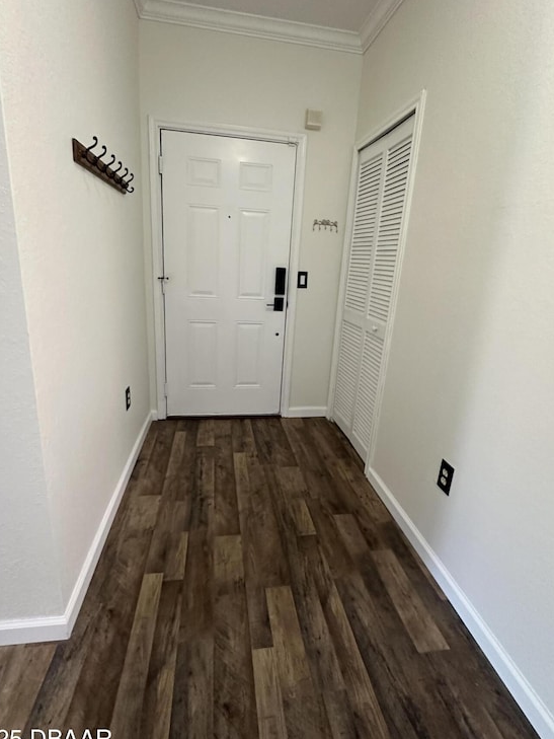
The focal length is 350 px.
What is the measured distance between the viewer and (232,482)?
6.68 ft

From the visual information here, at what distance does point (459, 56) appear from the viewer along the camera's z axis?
4.34ft

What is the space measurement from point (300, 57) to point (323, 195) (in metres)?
0.83

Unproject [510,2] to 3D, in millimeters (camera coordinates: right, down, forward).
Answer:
(778, -1223, 1090)

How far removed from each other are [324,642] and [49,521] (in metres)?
0.99

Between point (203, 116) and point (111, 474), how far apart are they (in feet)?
7.10

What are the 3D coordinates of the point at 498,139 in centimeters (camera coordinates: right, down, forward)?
(76, -80, 116)

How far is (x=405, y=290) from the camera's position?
5.70 ft

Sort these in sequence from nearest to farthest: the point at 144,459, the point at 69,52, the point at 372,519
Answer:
the point at 69,52 → the point at 372,519 → the point at 144,459

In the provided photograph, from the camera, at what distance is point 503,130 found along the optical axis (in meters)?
1.14

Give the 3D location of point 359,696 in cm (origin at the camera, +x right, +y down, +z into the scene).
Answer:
(25, 98, 113)

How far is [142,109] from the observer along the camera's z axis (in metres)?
2.04

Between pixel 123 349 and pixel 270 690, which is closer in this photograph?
pixel 270 690

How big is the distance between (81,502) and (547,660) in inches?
60.7

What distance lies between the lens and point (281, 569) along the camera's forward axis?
1.52 meters

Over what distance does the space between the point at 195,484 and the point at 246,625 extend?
32.6 inches

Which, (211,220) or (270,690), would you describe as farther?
(211,220)

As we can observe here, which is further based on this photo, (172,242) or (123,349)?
(172,242)

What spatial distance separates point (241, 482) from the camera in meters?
2.04

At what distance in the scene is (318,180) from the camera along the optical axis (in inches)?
91.9

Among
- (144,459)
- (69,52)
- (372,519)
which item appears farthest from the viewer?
(144,459)

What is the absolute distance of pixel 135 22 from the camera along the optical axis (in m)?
1.85

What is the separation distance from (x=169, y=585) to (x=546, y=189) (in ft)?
6.14
